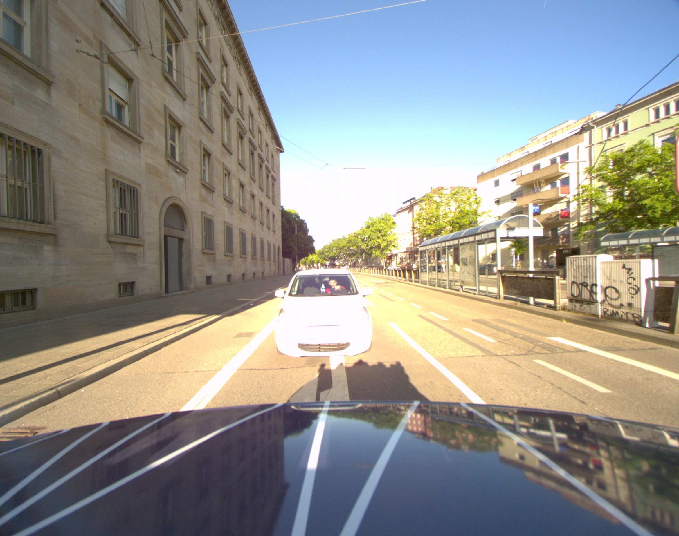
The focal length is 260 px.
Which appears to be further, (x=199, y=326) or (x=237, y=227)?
(x=237, y=227)

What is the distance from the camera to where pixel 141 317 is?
796cm

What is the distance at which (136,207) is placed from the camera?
9.87m

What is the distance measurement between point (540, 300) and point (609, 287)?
1859mm

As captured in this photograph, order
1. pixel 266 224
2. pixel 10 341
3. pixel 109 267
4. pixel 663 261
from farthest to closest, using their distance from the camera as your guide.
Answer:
1. pixel 266 224
2. pixel 663 261
3. pixel 109 267
4. pixel 10 341

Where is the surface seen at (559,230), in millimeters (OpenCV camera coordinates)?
(25947, -4474, 32742)

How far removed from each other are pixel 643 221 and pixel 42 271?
116ft

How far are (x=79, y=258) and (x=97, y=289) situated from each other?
1.14 meters

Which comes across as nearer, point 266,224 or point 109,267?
point 109,267

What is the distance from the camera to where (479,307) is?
9.60m

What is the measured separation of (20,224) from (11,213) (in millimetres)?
283

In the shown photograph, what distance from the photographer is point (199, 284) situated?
14.7 m

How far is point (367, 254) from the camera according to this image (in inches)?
3078

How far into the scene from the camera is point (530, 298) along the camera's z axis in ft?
27.3

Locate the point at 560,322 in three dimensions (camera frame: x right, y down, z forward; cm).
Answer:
(532, 131, 668)

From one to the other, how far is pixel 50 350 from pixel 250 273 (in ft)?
65.1

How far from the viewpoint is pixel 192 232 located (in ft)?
46.2

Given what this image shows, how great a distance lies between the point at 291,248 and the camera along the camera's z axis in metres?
51.0

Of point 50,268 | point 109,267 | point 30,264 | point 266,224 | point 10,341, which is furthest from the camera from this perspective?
point 266,224

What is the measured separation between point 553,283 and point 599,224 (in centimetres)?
3070

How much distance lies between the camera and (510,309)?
27.8 feet

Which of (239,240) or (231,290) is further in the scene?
(239,240)

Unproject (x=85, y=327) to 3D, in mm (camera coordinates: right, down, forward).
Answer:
(-6704, 1555, 6632)
